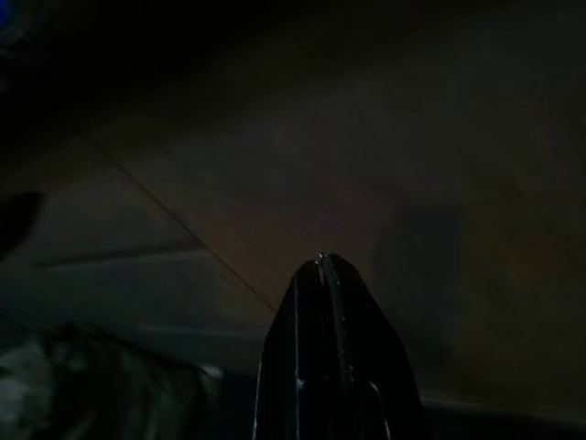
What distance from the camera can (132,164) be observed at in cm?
34.5

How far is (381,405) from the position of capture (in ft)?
0.21

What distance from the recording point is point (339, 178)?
269 millimetres

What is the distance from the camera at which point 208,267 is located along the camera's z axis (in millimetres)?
457

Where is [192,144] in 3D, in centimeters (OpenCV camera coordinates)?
(-7.8, -5.6, 29.6)

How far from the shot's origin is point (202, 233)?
1.309ft

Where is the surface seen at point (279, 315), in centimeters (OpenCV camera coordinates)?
(-0.2, 2.1, 7.7)

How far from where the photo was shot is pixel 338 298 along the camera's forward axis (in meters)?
0.08

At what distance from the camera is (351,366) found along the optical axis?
7.0 centimetres

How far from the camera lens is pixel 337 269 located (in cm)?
9.0

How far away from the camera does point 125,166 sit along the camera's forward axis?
35.0 cm
